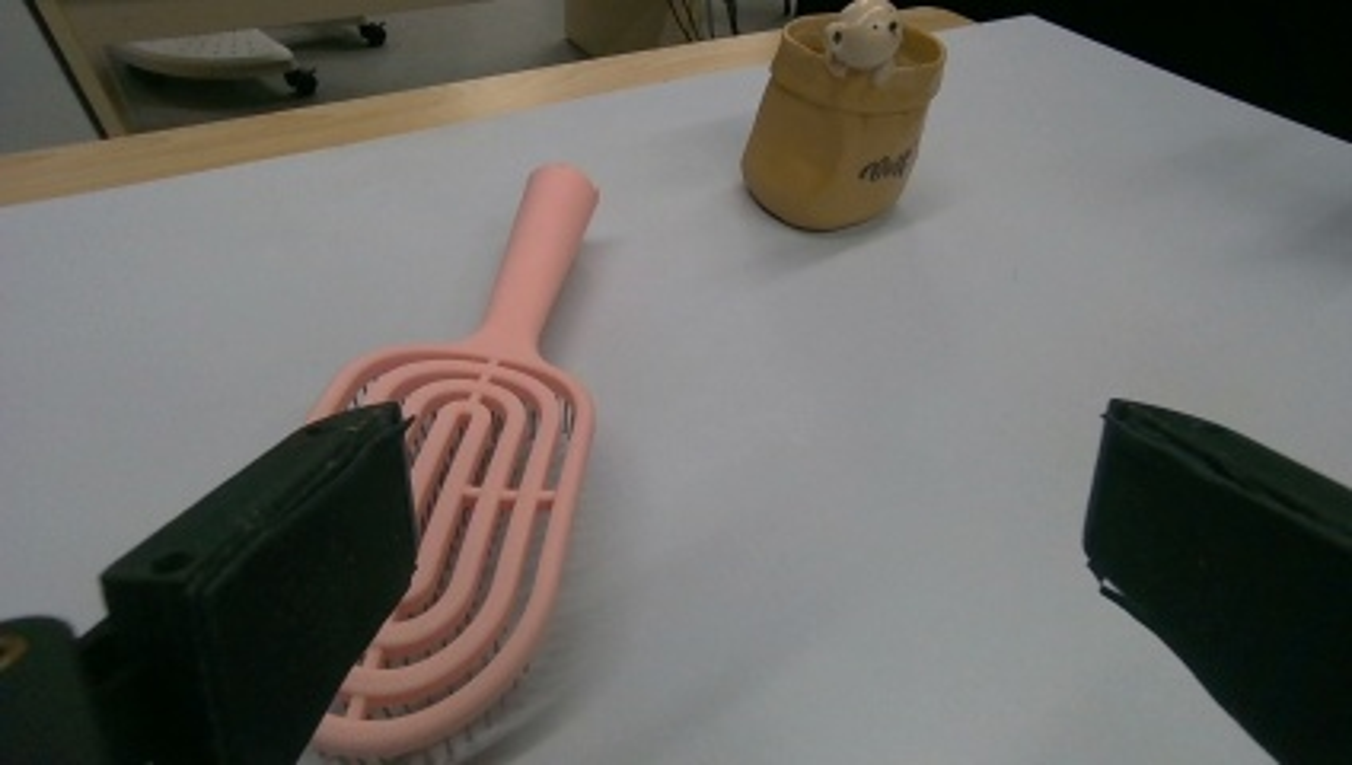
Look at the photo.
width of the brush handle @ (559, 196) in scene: 23 mm
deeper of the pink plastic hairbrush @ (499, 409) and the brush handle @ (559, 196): the brush handle
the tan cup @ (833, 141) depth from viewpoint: 302 mm
